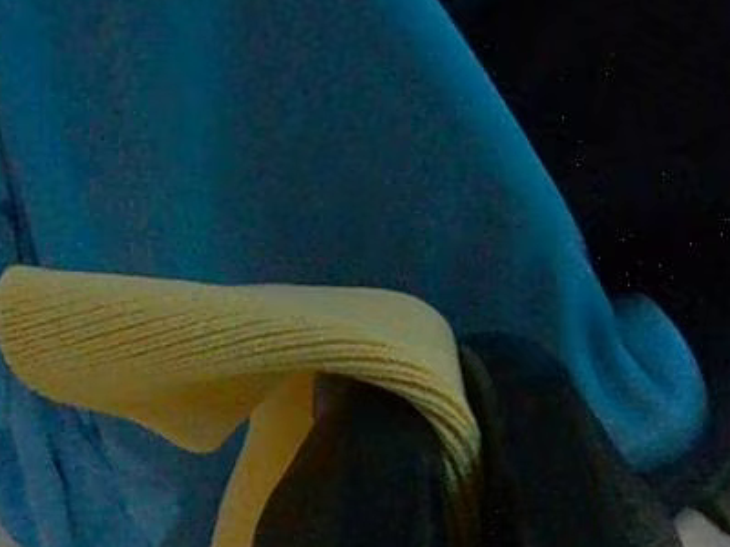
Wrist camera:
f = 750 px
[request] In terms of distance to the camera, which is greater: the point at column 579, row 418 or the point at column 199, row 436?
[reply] the point at column 199, row 436
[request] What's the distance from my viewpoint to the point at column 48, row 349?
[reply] 7.9 centimetres
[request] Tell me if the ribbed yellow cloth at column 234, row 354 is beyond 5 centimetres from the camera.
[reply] yep
